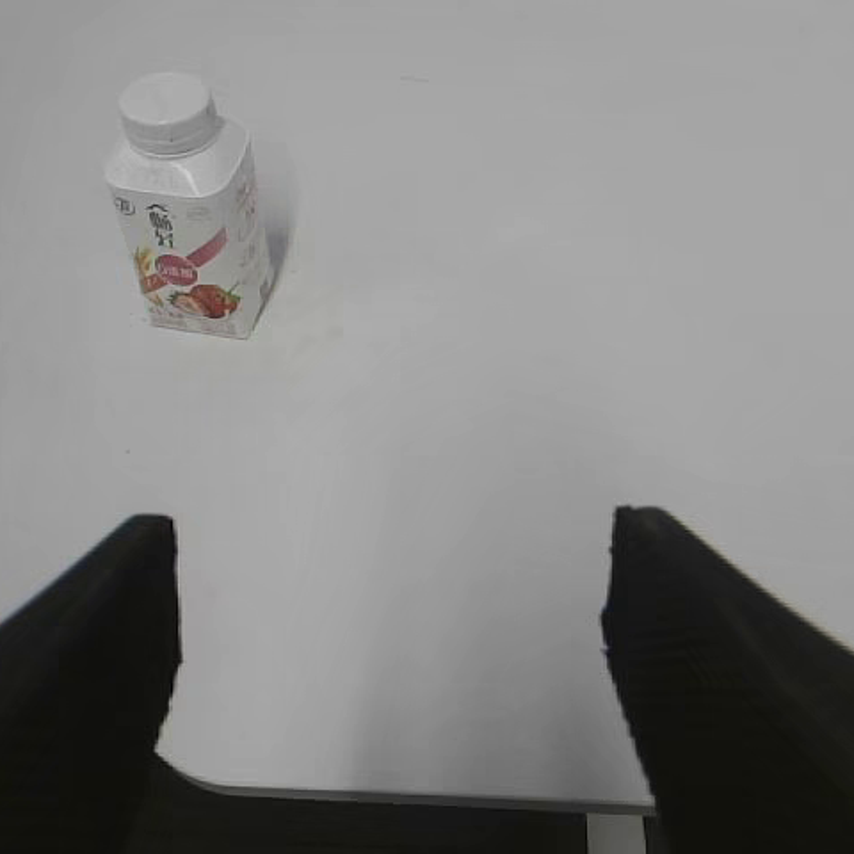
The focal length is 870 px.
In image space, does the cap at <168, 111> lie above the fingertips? yes
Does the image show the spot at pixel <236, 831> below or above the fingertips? below
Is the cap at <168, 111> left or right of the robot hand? left
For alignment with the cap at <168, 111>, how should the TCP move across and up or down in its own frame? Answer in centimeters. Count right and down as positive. [-8.8, -3.0]
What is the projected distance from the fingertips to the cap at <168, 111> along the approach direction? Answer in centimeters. 27.9
